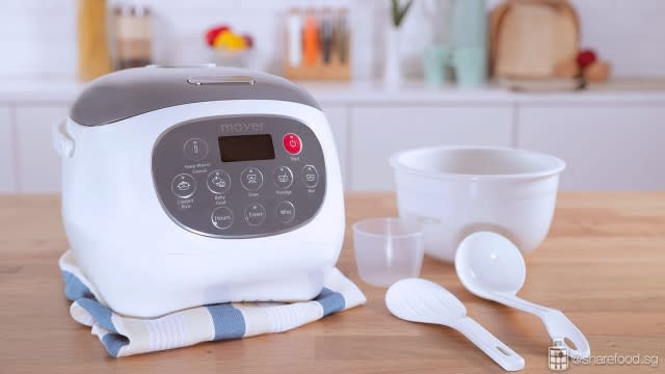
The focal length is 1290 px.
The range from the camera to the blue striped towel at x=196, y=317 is 116.1 centimeters.
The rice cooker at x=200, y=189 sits 117.5 centimeters from the camera.
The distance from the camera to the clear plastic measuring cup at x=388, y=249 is 131.3 centimeters.
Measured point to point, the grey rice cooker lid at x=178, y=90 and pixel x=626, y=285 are 49.1 centimeters apart.
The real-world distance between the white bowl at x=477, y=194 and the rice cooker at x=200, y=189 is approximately 31.1 centimeters.
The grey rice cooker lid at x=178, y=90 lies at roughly 119.4 centimeters from the camera.
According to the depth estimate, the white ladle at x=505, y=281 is 127.3 centimeters from the camera.
